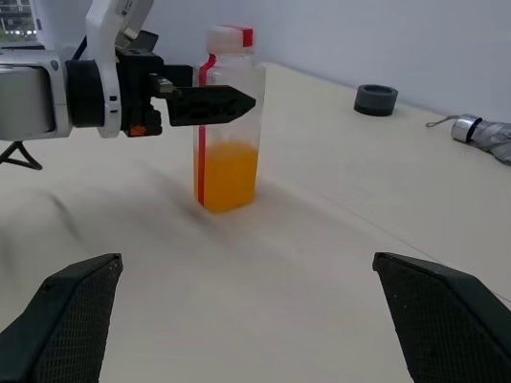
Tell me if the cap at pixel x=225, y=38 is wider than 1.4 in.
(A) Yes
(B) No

(B)

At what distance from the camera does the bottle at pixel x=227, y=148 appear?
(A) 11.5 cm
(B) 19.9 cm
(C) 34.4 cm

(C)

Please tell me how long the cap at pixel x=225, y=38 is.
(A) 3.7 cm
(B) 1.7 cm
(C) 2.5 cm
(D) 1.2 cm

(A)

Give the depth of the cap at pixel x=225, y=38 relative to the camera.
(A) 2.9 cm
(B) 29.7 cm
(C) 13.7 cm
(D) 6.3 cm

(B)

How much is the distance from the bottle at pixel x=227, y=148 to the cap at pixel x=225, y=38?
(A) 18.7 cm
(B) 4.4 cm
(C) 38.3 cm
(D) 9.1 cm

(D)

